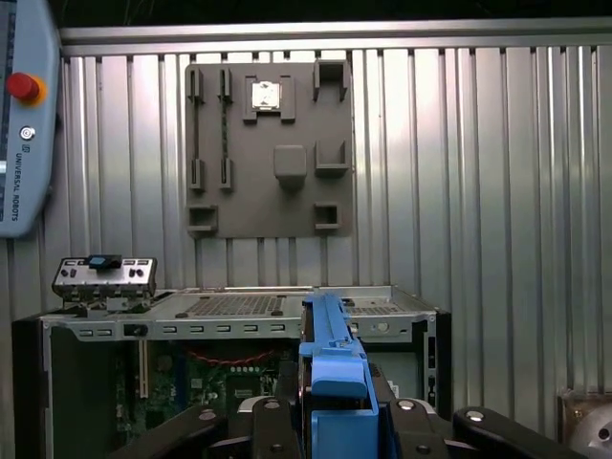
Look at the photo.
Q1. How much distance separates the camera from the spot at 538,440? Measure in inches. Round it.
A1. 4 in

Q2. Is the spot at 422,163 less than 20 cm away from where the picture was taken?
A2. no

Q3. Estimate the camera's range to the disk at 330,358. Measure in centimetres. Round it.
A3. 13 cm

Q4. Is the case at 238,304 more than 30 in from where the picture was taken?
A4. no

